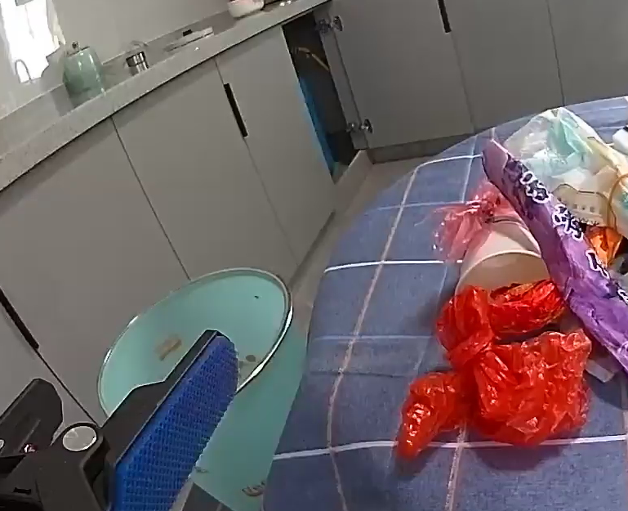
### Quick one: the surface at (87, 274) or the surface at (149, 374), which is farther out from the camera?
the surface at (87, 274)

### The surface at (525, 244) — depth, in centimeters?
30.0 cm

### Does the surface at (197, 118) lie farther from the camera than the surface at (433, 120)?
no

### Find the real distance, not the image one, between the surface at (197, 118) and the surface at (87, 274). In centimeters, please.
46.8 cm

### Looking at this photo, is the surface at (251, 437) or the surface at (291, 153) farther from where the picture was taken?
the surface at (291, 153)

